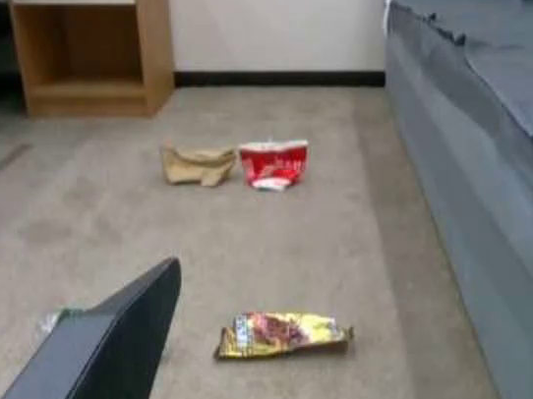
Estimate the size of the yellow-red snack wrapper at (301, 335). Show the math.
Actual size ~ 19.8 cm
Opposite edges: (220, 335), (352, 335)
Size in the image = 352 - 220 = 132 px
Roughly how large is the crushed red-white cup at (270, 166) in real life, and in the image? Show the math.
Actual size ~ 15.6 cm
Opposite edges: (241, 168), (305, 164)
Size in the image = sqrt((305 - 241)**2 + (168 - 164)**2) = 64 px
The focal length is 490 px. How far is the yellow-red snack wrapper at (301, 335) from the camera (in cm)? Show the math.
Depth = focal length * actual size / size in the image = 490 * 19.8 / 132 = 73.5 cm
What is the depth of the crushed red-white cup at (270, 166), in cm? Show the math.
Depth = focal length * actual size / size in the image = 490 * 15.6 / 64 = 119.4 cm
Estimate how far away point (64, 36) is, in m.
1.775
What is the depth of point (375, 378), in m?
0.686
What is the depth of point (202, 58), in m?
1.858
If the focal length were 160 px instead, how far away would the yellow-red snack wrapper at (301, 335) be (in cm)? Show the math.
Depth = focal length * actual size / size in the image = 160 * 19.8 / 132 = 24.0 cm
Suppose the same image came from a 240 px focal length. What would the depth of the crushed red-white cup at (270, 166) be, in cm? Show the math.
Depth = focal length * actual size / size in the image = 240 * 15.6 / 64 = 58.5 cm
